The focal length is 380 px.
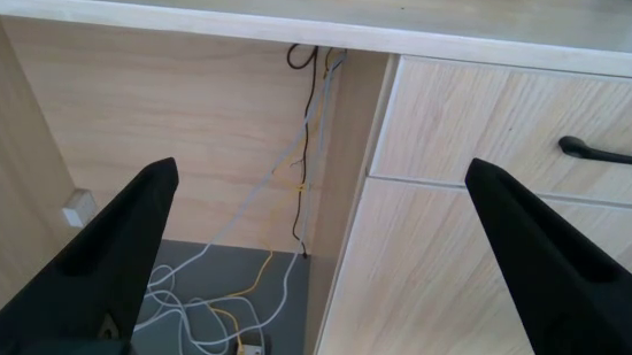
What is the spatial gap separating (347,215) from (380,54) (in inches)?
7.93

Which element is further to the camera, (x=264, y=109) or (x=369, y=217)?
(x=264, y=109)

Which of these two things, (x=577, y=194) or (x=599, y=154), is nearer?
(x=599, y=154)

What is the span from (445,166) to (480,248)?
0.477ft

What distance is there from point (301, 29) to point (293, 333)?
39.23 inches

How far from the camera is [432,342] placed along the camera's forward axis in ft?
2.108

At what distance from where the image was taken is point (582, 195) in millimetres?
408

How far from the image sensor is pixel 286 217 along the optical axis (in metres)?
1.179

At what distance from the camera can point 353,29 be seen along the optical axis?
303 millimetres

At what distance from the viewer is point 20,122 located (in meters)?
0.884

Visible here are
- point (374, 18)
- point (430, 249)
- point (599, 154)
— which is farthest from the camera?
point (430, 249)

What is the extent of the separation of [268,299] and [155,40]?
797mm

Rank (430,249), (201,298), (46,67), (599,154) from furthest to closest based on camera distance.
(201,298), (46,67), (430,249), (599,154)

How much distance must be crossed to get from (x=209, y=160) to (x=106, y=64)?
34.4cm

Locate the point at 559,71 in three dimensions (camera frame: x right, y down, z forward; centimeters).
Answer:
(20.2, -8.8, 32.4)

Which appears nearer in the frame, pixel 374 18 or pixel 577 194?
pixel 374 18

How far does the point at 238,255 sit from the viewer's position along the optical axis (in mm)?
1255

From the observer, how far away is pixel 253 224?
120.9cm

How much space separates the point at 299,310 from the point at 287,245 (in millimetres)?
218

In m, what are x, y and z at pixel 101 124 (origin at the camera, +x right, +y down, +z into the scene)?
(-0.579, -0.143, 0.982)

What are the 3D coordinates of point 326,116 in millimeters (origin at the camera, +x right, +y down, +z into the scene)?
(24, -146, 908)

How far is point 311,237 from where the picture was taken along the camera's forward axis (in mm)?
1215

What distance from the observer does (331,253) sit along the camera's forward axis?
1.993 ft
